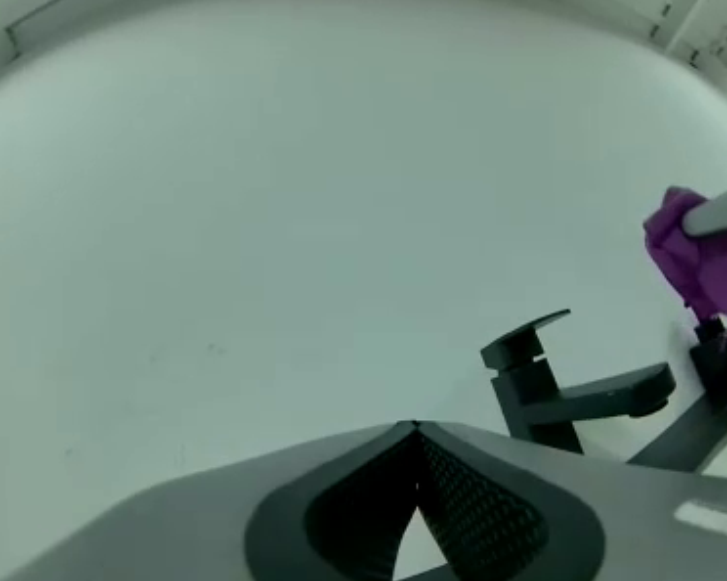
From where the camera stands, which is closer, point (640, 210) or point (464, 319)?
point (464, 319)

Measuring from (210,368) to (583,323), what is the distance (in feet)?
1.41

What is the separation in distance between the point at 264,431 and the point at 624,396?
0.28 m

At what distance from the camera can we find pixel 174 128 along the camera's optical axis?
43.0cm

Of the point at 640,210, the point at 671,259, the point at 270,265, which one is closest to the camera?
the point at 671,259

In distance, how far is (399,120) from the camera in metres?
0.44

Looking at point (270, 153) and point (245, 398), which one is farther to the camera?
point (270, 153)

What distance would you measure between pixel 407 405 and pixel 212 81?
66.1cm

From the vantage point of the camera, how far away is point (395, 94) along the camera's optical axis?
1.545 feet

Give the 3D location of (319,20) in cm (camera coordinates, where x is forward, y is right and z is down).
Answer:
(62.7, -14.8, -71.5)

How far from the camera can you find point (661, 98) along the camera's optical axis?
661 millimetres

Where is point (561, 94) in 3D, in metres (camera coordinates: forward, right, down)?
(0.533, 0.467, -0.486)

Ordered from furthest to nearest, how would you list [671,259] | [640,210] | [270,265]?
[640,210], [270,265], [671,259]

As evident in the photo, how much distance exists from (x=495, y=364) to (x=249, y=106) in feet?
1.76

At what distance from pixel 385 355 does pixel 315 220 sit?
0.18 m

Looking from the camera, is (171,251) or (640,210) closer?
(171,251)

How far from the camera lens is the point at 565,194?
0.39 m

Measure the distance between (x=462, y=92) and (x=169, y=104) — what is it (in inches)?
22.05

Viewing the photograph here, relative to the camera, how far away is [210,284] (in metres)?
0.32

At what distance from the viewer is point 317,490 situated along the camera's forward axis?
6.6 cm

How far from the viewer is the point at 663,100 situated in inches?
25.88

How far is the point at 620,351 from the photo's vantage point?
288mm

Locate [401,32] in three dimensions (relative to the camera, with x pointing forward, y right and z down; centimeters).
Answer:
(60.5, 7.2, -66.3)
